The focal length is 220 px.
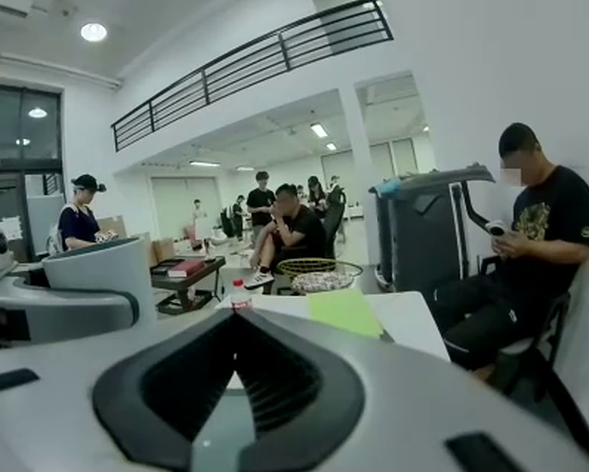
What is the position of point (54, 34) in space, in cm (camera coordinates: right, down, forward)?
(-461.6, -408.1, 167.9)

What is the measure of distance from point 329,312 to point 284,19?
4.063 metres

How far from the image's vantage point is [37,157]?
8.231 ft

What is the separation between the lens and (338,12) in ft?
7.863

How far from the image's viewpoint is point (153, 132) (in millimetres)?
3589

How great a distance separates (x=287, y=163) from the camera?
22.820ft

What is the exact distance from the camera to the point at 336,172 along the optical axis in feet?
22.610

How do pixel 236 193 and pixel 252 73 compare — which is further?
pixel 236 193

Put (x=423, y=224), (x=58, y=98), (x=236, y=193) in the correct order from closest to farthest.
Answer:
(x=423, y=224)
(x=58, y=98)
(x=236, y=193)

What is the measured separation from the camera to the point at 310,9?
249.0 cm

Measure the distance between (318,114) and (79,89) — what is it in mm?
5522

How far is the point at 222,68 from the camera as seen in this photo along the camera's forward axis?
2.960m

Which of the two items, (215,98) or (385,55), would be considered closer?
(385,55)

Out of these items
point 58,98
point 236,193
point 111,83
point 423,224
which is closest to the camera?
point 423,224

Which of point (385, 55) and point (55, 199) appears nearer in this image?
point (385, 55)

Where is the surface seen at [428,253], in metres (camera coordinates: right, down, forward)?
(0.793, 0.117, 1.314)

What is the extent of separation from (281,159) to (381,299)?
6.606m

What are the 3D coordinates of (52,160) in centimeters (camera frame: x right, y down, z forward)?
(-508.1, -149.7, 281.5)

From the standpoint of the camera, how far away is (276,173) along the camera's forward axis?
7040 millimetres

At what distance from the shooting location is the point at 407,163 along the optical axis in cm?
639.3

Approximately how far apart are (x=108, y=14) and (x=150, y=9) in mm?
898

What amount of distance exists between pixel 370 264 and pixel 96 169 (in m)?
5.792

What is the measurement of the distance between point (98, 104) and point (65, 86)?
3.022 feet
